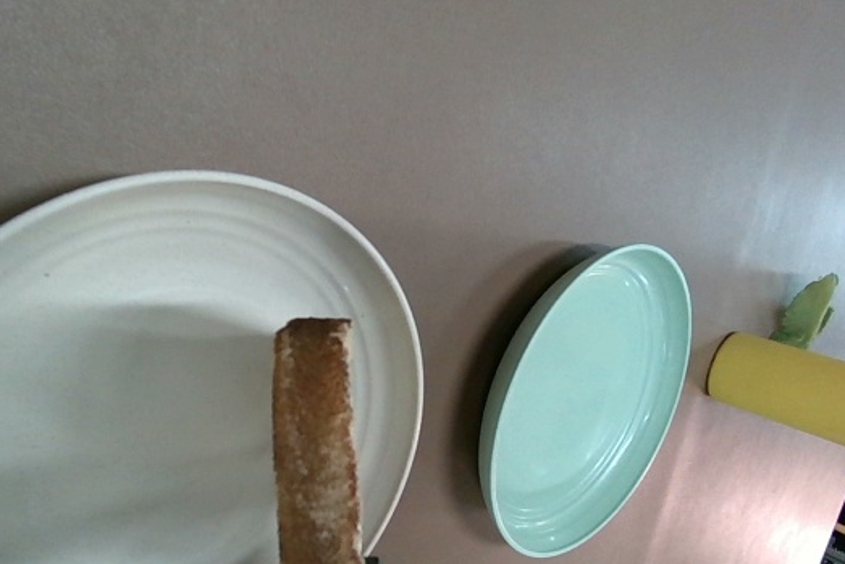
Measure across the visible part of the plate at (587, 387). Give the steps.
True size ≈ 19.3 cm
Edges: (509, 544), (657, 249)
Size in pixels = √((657 - 509)² + (544 - 249)²) = 330 px
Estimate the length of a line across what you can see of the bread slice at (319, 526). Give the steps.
True size ≈ 1.6 cm
Edges: (278, 529), (359, 524)
Size in pixels = √((359 - 278)² + (529 - 524)²) = 81 px
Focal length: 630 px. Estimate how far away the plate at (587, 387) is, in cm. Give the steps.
Distance from the camera = focal length × true size / size in pixels = 630 × 19.3 / 330 = 36.8 cm
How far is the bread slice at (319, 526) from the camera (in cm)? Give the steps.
Distance from the camera = focal length × true size / size in pixels = 630 × 1.6 / 81 = 12.4 cm
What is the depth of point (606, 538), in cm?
50.9
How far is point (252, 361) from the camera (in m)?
0.24
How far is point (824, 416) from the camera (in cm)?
47.1
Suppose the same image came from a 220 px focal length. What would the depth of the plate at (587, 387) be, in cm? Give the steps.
Distance from the camera = focal length × true size / size in pixels = 220 × 19.3 / 330 = 12.9 cm
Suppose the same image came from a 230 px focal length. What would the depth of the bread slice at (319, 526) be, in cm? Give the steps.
Distance from the camera = focal length × true size / size in pixels = 230 × 1.6 / 81 = 4.5 cm
